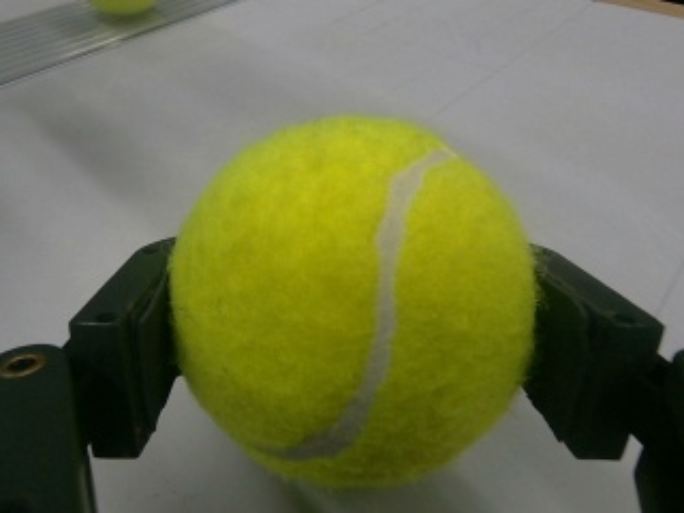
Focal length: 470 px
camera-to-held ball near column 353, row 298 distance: 52 mm
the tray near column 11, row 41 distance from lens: 264 mm
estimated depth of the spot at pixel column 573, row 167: 213 mm
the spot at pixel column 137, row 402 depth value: 66 mm
